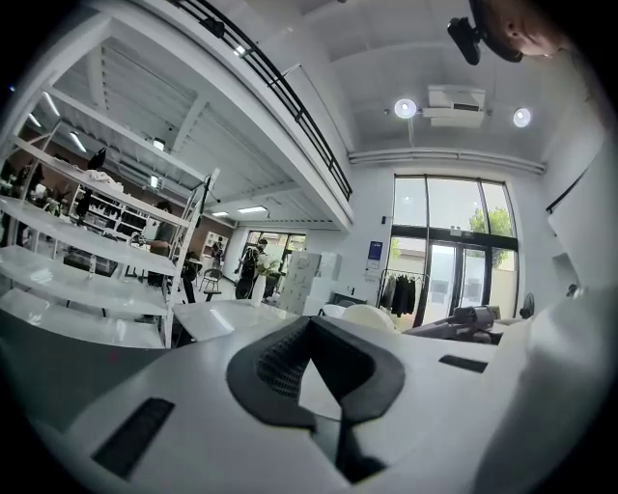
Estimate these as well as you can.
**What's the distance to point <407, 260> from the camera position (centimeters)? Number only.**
309.3

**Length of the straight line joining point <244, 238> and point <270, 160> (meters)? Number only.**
4.122

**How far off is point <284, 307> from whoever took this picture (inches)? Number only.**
142.7

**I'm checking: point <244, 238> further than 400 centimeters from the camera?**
Yes

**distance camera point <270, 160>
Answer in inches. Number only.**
84.9

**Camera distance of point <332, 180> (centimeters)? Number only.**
250.7

